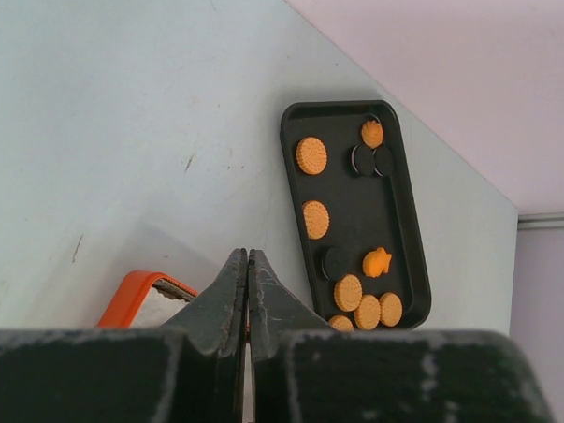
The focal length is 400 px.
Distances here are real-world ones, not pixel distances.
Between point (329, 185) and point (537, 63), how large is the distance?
0.308 m

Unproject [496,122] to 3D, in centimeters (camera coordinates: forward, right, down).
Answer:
(67.0, 34.3, -14.4)

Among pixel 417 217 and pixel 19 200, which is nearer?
pixel 19 200

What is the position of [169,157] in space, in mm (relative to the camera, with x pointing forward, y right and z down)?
(403, -115, -55)

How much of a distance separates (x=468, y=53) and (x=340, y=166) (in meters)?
0.222

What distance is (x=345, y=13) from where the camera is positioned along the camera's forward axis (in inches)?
20.94

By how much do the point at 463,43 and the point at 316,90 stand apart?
0.196 meters

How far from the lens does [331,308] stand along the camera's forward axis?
0.532 m

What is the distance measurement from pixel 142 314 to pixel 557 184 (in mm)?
803

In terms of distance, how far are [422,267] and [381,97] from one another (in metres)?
0.272

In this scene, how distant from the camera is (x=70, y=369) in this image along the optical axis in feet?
0.100

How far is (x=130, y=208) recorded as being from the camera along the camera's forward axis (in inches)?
14.69

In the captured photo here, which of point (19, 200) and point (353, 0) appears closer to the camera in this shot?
point (19, 200)

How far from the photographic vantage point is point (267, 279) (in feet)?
0.367

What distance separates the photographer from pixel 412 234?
64.1 cm

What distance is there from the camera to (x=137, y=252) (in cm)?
37.4

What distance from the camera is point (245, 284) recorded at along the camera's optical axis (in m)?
0.107

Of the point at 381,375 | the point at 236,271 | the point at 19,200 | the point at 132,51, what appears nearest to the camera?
the point at 381,375

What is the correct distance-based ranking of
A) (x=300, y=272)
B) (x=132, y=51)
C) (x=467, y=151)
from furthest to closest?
(x=467, y=151) → (x=300, y=272) → (x=132, y=51)

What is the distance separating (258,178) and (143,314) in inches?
7.94

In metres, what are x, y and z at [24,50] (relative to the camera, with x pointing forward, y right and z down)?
(0.324, -0.220, -0.138)

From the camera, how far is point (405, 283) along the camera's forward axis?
643mm
